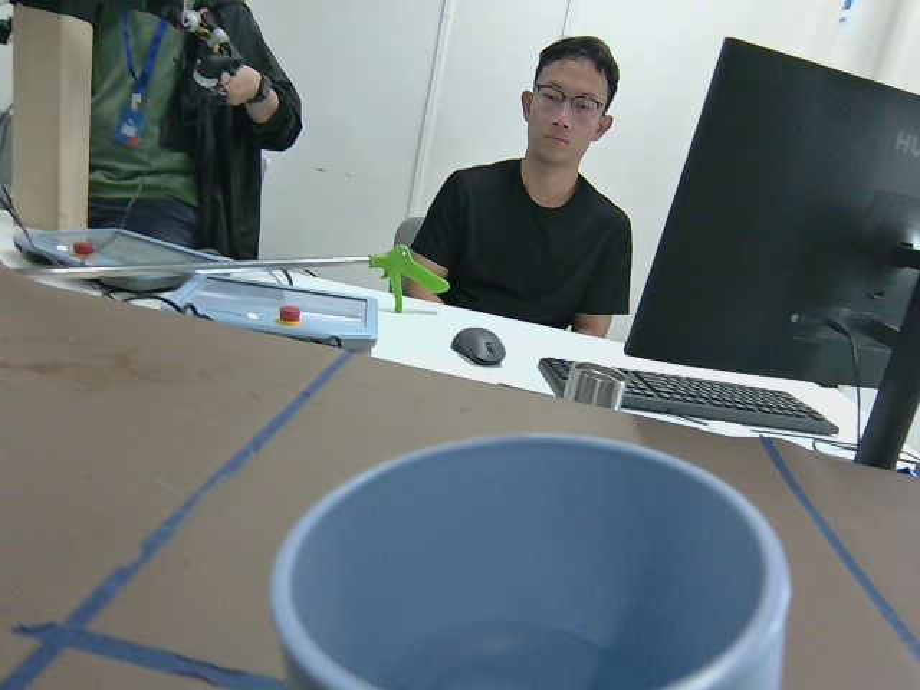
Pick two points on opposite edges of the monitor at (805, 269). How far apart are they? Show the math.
True span ~ 30.9 cm
Edges: (771, 375), (867, 80)
Span in pixels = sqrt((867 - 771)**2 + (375 - 80)**2) = 310 px
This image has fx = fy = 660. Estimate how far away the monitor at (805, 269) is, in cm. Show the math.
Depth = focal length * true span / span in pixels = 660 * 30.9 / 310 = 65.8 cm
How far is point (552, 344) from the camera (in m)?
1.21
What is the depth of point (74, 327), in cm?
57.4
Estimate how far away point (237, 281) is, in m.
1.08
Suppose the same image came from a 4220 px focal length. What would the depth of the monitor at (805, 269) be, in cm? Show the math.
Depth = focal length * true span / span in pixels = 4220 * 30.9 / 310 = 420.6 cm
